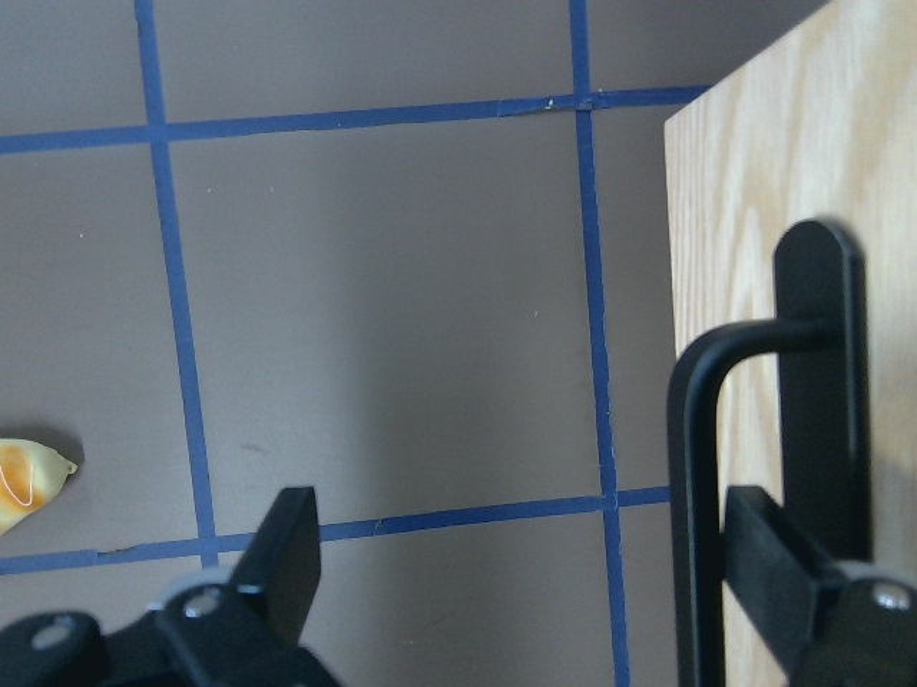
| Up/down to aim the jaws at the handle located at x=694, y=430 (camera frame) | up |
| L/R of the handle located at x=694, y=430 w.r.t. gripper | right |
